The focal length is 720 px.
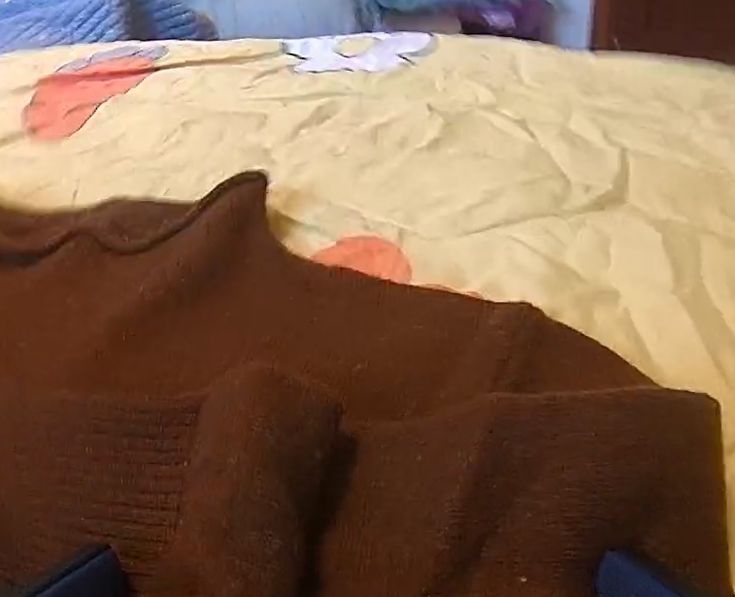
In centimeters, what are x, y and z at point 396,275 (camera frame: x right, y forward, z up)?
(1.0, 24.1, 0.8)

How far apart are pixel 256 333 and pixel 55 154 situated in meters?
0.214

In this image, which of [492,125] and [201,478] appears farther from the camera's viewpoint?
[492,125]

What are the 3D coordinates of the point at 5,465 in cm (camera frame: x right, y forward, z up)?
(-8.8, 15.7, -3.9)

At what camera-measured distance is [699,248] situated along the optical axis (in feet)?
0.827

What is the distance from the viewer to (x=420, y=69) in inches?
16.79

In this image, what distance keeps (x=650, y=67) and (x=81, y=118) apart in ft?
1.171

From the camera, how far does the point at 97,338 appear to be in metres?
0.217

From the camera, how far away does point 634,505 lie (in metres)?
0.134

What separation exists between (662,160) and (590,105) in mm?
73

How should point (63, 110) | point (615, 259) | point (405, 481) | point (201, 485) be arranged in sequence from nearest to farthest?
point (201, 485) → point (405, 481) → point (615, 259) → point (63, 110)

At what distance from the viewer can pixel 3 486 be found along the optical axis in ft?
0.498

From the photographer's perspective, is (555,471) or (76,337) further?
(76,337)

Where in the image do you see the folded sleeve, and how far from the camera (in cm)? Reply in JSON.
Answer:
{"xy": [266, 512], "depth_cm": 13.5}

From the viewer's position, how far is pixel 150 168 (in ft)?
1.077

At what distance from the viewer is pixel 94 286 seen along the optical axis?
245 millimetres

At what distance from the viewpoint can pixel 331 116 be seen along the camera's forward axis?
367 mm

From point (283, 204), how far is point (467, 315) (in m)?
0.106
